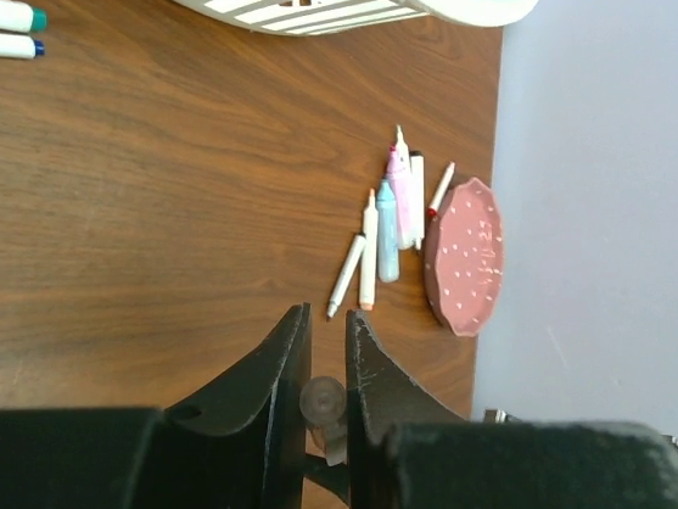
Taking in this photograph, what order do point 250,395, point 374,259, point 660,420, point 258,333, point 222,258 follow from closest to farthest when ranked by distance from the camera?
point 250,395 < point 222,258 < point 258,333 < point 374,259 < point 660,420

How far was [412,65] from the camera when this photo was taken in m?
0.500

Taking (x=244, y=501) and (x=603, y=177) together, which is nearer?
(x=244, y=501)

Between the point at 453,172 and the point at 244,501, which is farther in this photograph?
the point at 453,172

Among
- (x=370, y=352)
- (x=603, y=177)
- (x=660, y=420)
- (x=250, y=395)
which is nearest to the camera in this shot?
(x=250, y=395)

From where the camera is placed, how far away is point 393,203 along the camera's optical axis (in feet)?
1.515

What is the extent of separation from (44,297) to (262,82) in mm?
202

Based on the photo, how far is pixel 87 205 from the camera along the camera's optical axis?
25.7 cm

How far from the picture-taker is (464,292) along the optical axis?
0.601 m

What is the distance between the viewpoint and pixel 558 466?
31 mm

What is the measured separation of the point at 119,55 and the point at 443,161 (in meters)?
0.387

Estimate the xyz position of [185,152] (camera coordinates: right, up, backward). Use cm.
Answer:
(-9.7, 6.4, -30.1)

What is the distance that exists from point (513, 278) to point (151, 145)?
564 mm

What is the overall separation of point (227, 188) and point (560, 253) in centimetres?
51.2

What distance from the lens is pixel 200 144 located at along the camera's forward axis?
12.16 inches

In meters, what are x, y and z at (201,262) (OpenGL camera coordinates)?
(-0.090, -0.005, -0.315)

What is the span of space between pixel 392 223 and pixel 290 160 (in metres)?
0.134

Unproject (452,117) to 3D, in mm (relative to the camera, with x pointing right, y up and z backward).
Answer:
(140, 169, -577)

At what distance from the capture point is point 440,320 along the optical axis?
556 millimetres

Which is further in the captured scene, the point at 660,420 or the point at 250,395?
the point at 660,420

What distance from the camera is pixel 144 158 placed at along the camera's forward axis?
28.0 cm

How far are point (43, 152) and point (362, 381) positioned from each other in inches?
8.96

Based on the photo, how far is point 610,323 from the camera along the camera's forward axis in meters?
0.608
